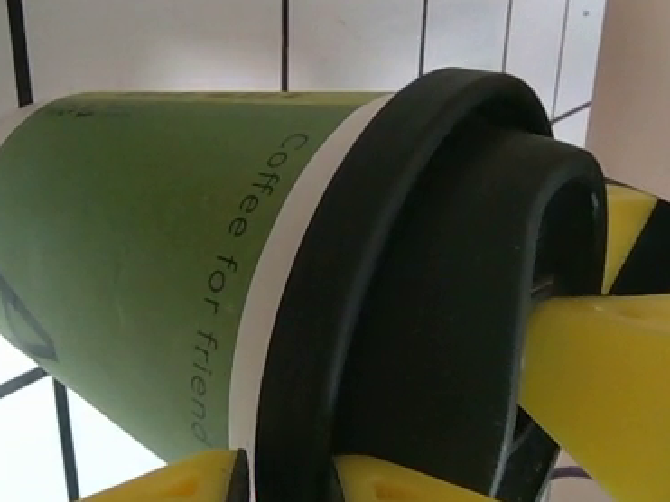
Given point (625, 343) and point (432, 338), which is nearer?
point (432, 338)

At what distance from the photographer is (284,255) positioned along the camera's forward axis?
0.091 m

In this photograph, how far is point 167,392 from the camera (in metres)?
0.103

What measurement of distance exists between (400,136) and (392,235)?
1.3 centimetres

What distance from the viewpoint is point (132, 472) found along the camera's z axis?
0.222 meters

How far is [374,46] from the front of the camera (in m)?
0.282

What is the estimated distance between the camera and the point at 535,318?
0.385 ft

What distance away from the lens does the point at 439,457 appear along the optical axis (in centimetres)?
8.7

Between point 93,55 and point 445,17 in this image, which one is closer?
point 93,55

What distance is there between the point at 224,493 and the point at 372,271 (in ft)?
0.099

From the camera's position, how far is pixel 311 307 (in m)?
0.085

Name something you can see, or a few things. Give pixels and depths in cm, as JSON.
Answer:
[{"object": "black lid", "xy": [425, 329], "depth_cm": 8.8}]

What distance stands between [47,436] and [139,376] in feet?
0.330

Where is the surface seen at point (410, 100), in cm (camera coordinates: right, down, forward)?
(1.0, -2.0, 9.7)

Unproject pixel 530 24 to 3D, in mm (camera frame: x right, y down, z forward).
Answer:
(113, -132, 420)

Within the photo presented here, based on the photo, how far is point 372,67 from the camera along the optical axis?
0.935ft

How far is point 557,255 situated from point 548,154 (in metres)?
0.030

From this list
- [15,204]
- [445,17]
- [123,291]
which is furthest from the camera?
[445,17]
